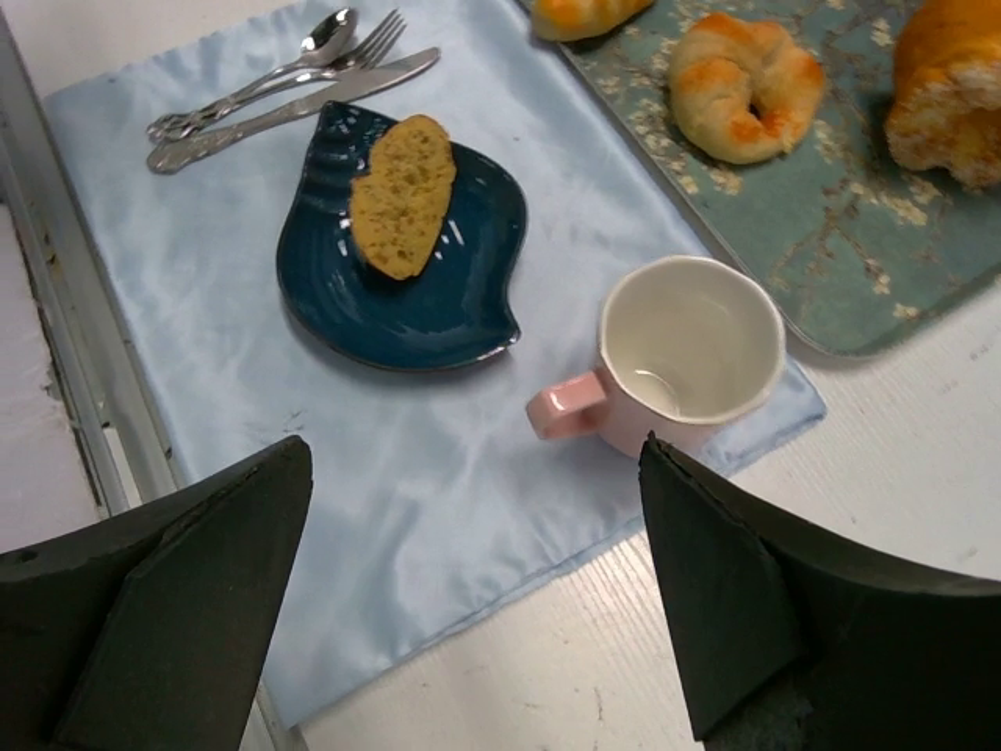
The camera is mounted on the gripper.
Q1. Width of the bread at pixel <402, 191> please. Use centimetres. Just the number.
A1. 6.2

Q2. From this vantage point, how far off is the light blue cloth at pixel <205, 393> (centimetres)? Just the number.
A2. 37.1

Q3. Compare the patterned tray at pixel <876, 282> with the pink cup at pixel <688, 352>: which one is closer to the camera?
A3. pink cup

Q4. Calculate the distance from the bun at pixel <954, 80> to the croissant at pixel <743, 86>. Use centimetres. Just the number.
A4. 11.8

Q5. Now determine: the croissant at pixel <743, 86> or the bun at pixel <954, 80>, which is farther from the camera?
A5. croissant

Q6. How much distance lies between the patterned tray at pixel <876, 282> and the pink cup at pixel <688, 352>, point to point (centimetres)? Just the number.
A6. 16.8

